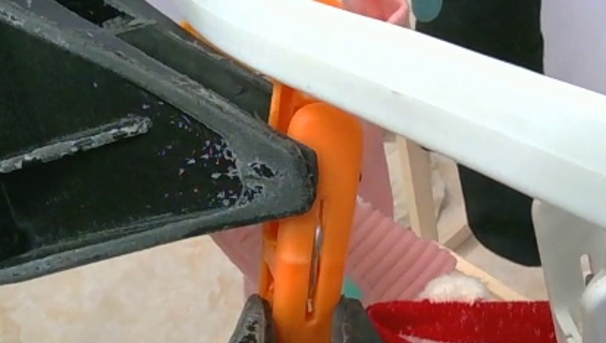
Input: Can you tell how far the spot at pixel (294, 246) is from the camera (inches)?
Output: I'd estimate 4.9 in.
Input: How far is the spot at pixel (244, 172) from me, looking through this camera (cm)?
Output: Looks like 12.0 cm.
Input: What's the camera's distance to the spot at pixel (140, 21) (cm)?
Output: About 14.3 cm from the camera.
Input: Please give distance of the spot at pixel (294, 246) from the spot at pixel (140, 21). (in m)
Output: That's roughly 0.061 m.
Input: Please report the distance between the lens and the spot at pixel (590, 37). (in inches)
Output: 27.4 in, roughly.
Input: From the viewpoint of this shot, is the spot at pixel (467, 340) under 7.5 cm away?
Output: No.
